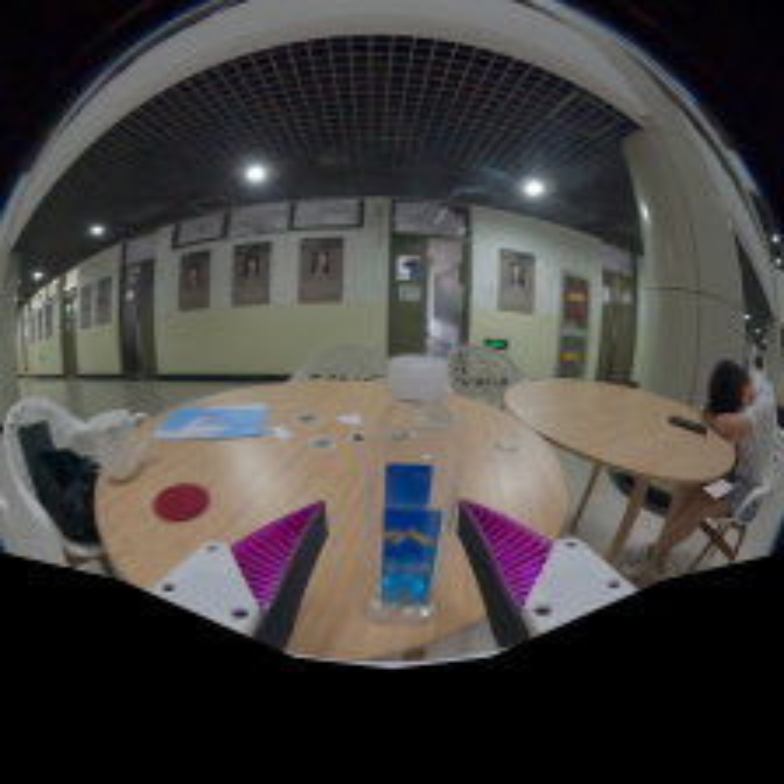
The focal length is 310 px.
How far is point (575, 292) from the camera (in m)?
3.979
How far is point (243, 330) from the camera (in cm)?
409.9
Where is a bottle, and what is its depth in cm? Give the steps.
Location: (414, 470)
Opposite edges: (372, 488), (456, 488)
Size in the image = 456 - 372 = 84 px
True size ≈ 5.0 cm
Depth = focal length × true size / size in the image = 310 × 5.0 / 84 = 18.5 cm
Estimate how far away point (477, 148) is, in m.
2.051
